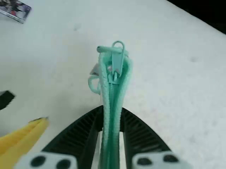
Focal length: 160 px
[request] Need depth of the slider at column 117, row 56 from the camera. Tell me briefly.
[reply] 135 mm, roughly.
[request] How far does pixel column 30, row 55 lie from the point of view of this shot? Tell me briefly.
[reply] Somewhere near 357 mm.
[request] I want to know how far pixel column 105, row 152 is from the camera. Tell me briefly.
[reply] Maybe 117 mm.
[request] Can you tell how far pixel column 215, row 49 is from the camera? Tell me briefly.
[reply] It's roughly 378 mm from the lens.
